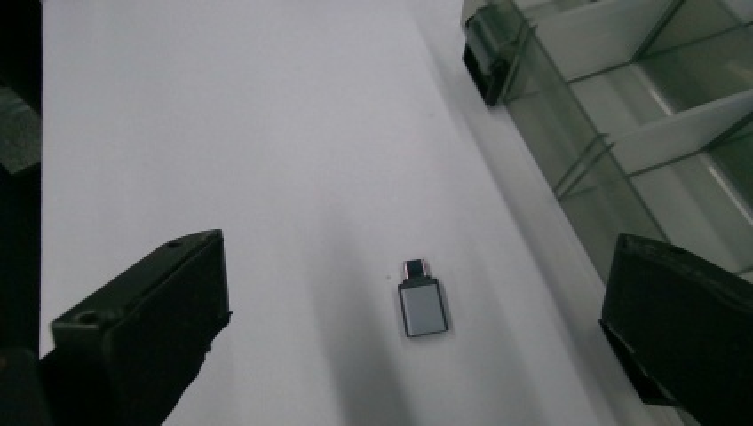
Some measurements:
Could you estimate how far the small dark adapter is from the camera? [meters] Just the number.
0.132

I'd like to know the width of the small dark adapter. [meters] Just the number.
0.014

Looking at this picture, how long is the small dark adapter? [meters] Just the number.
0.025

